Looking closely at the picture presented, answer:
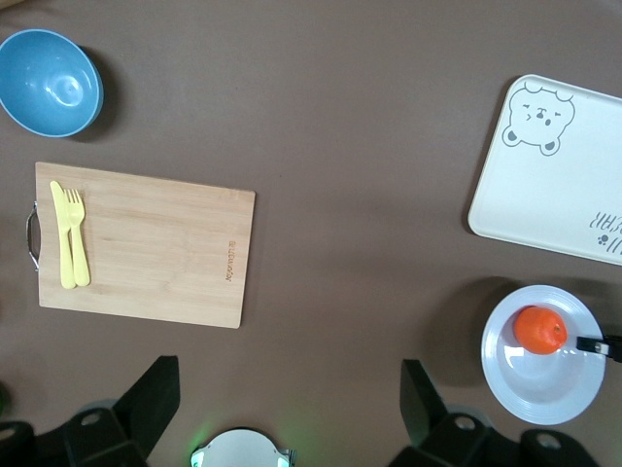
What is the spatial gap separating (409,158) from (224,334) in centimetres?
43.7

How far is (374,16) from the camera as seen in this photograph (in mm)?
556

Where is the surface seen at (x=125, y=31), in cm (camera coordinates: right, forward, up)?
(-27.0, 53.6, 29.6)

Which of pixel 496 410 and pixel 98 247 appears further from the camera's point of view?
pixel 496 410

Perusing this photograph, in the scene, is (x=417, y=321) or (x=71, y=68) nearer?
(x=71, y=68)

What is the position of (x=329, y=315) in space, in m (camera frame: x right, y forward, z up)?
(0.028, 0.671, -0.139)

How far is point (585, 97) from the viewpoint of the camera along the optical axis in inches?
23.95

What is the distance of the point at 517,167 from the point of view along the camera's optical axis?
628 millimetres

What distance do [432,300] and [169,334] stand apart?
47.2 cm

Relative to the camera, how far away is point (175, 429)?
70.6 cm

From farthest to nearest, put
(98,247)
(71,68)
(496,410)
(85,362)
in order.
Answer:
(496,410), (85,362), (98,247), (71,68)

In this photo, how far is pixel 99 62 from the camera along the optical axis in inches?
21.41

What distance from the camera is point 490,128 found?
2.005 feet

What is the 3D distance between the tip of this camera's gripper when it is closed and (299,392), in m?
0.588

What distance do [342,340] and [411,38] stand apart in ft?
1.677

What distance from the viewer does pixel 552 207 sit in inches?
25.63

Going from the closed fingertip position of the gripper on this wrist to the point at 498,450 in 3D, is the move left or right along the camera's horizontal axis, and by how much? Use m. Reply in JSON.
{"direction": "right", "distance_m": 0.060}

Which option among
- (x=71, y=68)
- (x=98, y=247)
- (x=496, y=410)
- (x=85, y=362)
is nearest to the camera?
(x=71, y=68)

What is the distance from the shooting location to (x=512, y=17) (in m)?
0.571

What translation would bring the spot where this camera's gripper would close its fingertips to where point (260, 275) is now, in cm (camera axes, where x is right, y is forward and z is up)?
(-8.0, 47.9, -0.3)

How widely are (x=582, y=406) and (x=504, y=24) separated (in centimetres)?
67.4

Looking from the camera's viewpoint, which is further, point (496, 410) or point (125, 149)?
point (496, 410)

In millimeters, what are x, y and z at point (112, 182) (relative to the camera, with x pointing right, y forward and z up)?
(-310, 575, 85)

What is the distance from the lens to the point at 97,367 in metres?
0.661

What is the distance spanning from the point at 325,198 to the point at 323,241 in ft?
0.238

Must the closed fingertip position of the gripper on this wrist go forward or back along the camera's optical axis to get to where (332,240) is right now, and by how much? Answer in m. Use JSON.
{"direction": "forward", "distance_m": 0.473}

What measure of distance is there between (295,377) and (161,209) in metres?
0.380
